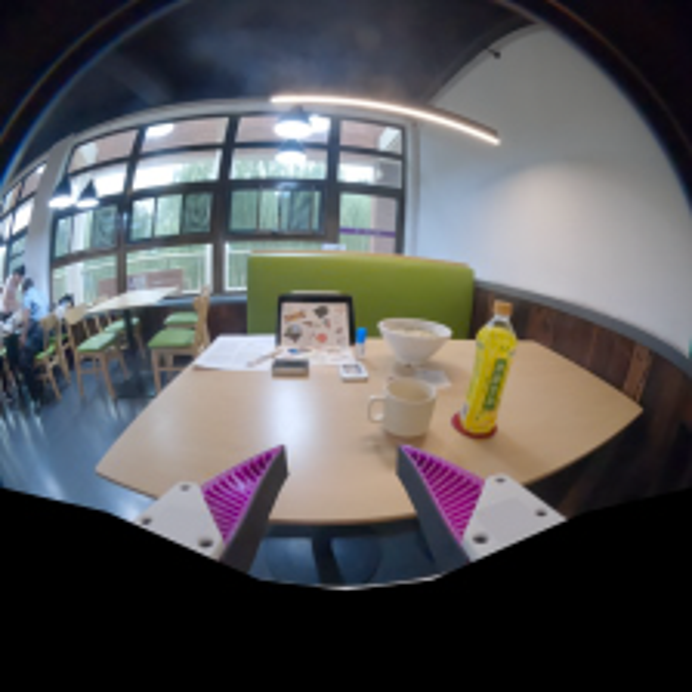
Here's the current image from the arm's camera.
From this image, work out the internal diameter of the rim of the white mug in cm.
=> 7.2 centimetres
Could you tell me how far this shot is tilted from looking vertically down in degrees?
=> 72 deg
